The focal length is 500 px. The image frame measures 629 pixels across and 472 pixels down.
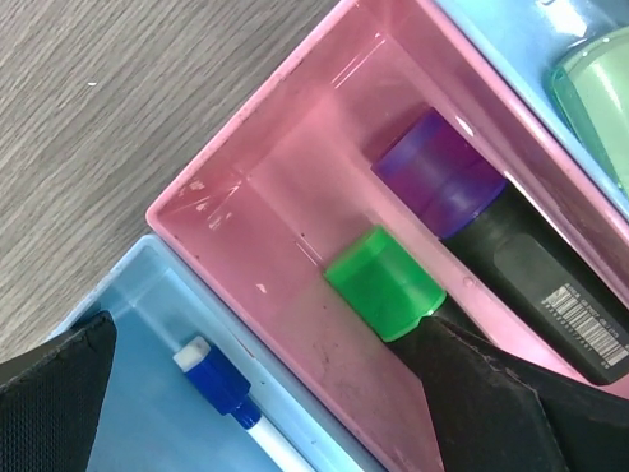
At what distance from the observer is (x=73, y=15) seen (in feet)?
0.578

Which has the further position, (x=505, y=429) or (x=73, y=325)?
(x=73, y=325)

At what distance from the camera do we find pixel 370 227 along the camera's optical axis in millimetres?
177

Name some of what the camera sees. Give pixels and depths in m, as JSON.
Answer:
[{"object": "purple-capped black marker", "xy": [510, 241], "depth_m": 0.158}, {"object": "blue-white pen", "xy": [269, 444], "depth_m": 0.198}, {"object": "pink bin", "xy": [255, 177], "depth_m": 0.178}, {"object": "green-capped marker", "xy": [387, 283], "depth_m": 0.167}]

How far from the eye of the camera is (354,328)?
0.165 meters

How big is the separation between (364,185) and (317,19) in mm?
56

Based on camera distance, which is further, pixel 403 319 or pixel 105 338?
pixel 403 319

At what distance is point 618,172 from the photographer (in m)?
0.151

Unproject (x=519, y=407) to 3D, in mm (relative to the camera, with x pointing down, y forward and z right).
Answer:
(31, 91, 37)

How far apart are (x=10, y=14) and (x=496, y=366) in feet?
0.650

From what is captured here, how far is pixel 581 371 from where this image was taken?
17.3 cm

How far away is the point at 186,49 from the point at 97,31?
0.034 meters

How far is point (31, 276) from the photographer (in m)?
0.202

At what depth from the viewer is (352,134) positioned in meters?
0.171

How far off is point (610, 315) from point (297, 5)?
0.466 feet

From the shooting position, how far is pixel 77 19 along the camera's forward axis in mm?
176

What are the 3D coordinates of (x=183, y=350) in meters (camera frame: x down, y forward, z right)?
(0.044, 0.188, -0.051)

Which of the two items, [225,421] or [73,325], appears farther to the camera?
[225,421]
